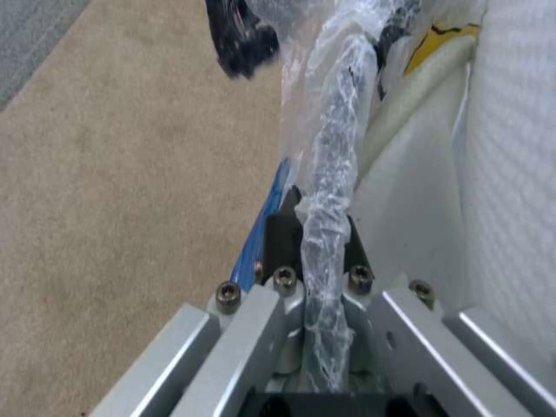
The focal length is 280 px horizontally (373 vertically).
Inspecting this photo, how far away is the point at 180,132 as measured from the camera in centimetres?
52.1

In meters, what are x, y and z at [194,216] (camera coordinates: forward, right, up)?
(0.457, -0.134, -0.007)

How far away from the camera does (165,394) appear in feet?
0.211

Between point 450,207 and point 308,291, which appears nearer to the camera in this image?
point 308,291

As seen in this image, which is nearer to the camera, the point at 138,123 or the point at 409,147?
the point at 409,147

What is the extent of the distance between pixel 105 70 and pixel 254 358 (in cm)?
64.7

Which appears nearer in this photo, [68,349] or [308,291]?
[308,291]

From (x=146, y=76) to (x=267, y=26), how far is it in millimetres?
501

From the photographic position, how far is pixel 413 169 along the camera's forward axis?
159 mm

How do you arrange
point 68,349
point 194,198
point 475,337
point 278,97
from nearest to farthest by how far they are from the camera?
point 475,337 → point 68,349 → point 194,198 → point 278,97

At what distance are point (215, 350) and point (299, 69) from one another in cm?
10.4

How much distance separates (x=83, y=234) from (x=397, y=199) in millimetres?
446

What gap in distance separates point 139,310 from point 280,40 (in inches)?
13.80

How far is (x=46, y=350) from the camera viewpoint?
14.33 inches

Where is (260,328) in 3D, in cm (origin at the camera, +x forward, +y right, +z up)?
(7.5, -0.4, -2.4)

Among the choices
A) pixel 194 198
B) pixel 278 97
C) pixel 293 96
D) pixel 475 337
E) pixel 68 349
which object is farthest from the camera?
pixel 278 97

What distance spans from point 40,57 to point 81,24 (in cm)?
10.0

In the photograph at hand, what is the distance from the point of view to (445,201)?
16.1 centimetres

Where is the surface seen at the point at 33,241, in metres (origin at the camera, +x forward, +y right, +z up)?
(0.420, -0.368, -0.036)

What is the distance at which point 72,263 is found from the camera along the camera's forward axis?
40.4cm

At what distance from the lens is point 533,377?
0.208 ft

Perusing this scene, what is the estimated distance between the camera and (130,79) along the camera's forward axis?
0.562m

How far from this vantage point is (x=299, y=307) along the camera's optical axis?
3.57 inches
